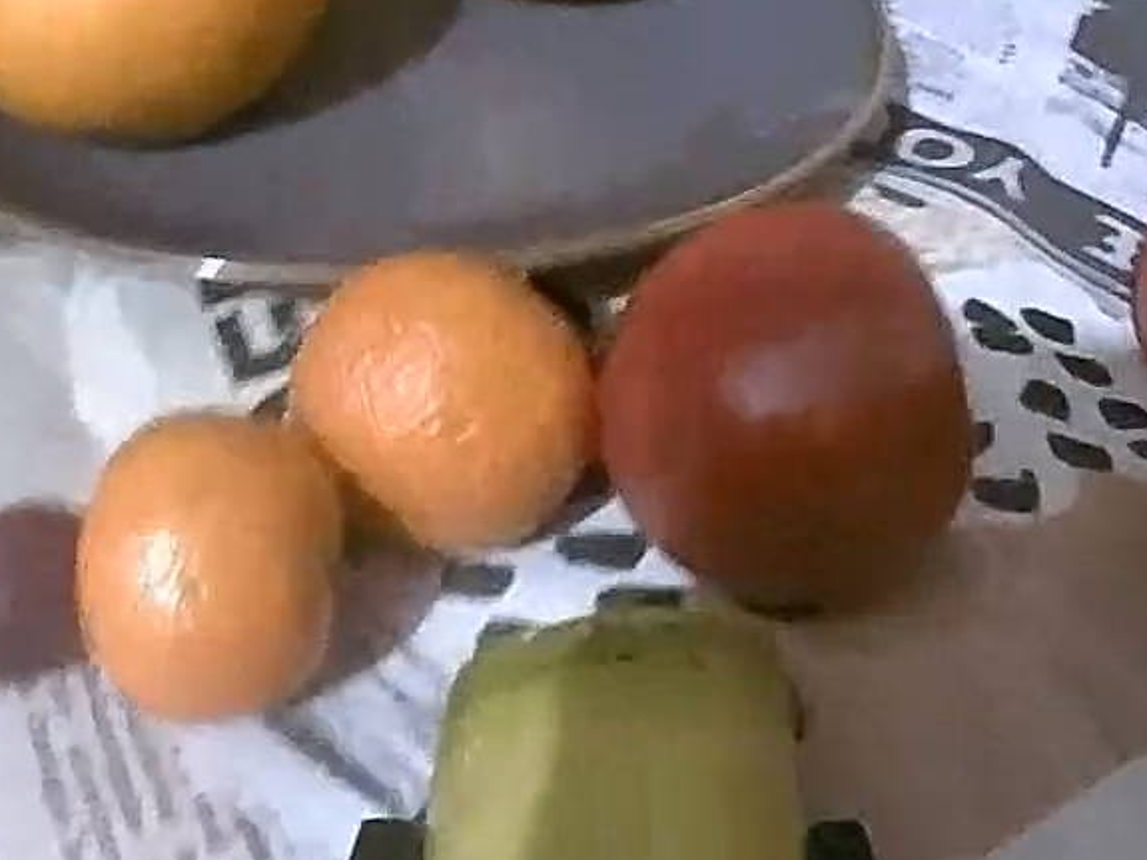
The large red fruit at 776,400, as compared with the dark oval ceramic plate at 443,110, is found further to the right in the image.
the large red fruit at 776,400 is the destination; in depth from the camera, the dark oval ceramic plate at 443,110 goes closer
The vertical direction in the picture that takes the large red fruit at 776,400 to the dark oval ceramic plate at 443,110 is up.
